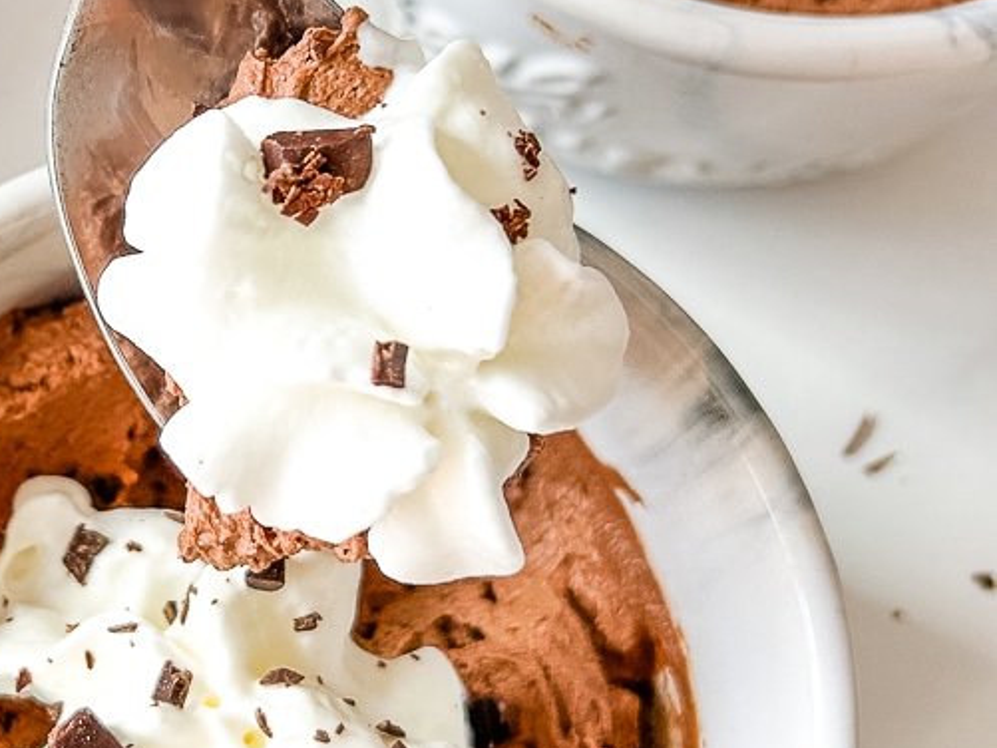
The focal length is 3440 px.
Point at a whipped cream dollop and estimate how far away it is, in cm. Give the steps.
Position in the image: (367, 309)
Edges: (247, 100), (516, 567)
Size in pixels = sqrt((516 - 247)**2 + (567 - 100)**2) = 539 px
Physical size ~ 4.1 cm
Distance from the camera = focal length * physical size / size in pixels = 3440 * 4.1 / 539 = 26.2 cm
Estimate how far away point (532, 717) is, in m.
0.296
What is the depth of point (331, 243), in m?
0.261
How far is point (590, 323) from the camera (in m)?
0.261
